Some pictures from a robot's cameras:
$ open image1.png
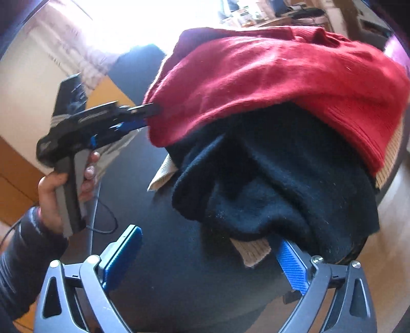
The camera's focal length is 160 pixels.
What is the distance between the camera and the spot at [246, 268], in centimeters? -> 12.1
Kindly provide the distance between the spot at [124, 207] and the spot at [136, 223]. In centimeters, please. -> 7.7
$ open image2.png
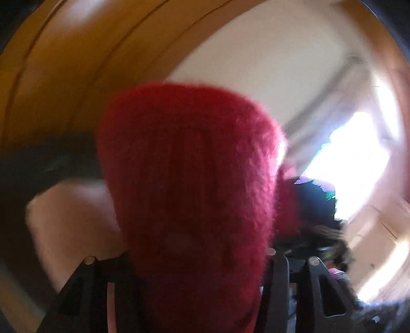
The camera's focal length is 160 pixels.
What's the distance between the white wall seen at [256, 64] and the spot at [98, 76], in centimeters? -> 114.7
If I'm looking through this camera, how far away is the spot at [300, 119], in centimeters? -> 117.3
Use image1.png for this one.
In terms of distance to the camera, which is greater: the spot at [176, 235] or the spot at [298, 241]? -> spot at [176, 235]
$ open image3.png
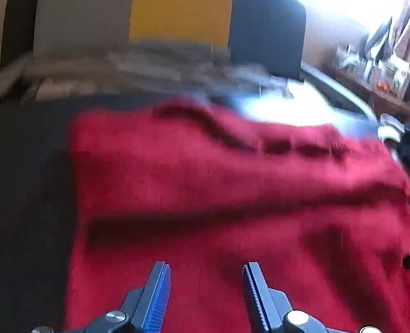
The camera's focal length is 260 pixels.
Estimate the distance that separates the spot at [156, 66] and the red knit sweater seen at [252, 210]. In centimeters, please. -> 67.2
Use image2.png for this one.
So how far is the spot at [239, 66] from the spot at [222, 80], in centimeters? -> 18.5
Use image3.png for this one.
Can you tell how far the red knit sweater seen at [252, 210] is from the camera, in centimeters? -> 21.1
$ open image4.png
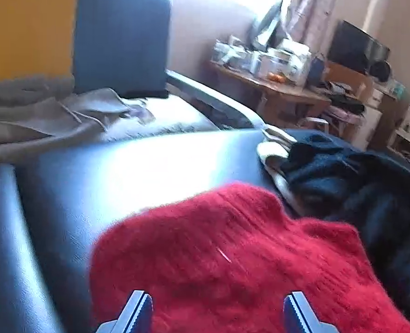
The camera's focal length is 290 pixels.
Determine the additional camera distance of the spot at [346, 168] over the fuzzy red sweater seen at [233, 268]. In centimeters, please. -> 18.1
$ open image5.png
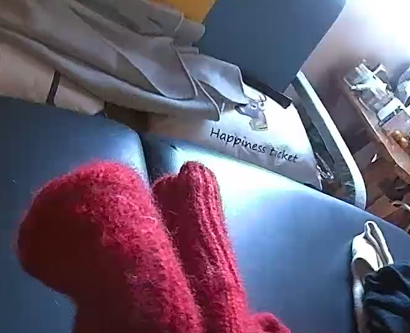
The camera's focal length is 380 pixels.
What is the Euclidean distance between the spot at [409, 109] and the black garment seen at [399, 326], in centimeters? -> 125.5
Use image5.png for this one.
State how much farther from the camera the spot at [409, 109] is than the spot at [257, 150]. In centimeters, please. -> 54.8
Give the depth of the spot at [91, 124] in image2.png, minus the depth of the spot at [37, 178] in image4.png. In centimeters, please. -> 25.7
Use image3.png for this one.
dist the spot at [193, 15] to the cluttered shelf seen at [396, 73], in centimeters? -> 124.5
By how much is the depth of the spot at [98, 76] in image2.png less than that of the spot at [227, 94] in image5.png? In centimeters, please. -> 43.8
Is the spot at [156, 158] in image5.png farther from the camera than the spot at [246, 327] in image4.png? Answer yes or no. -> yes
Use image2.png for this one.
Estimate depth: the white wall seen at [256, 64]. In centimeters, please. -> 98.5
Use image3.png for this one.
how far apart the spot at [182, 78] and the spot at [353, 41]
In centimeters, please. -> 129.0
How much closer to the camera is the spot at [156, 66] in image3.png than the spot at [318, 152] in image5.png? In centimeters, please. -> 33.3
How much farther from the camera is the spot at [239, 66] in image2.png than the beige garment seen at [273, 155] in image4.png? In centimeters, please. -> 51.5
